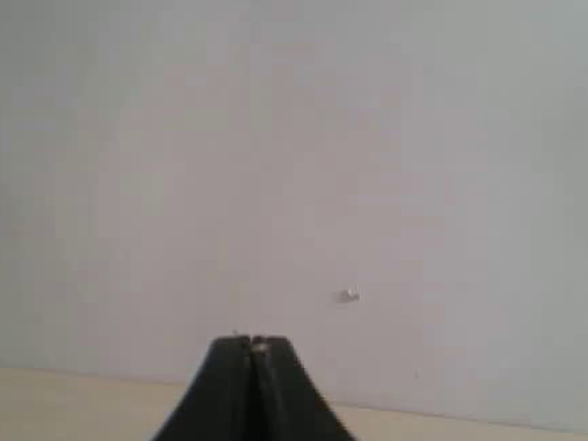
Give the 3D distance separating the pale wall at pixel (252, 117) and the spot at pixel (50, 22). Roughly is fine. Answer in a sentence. The distance is about 8 inches.
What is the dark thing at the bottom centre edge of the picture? It is the gripper of the robot or hand-held device carrying the camera.
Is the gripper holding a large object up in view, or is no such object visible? No such object visible
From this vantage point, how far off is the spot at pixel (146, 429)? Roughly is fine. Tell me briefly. About 24 inches from the camera.
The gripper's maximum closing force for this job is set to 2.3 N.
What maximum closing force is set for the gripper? 2.3 N
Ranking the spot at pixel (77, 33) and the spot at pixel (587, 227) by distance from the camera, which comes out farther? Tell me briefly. The spot at pixel (587, 227).
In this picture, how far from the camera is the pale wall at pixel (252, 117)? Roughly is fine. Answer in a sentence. I'd say 25 inches.
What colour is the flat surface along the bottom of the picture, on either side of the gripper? Pale beige
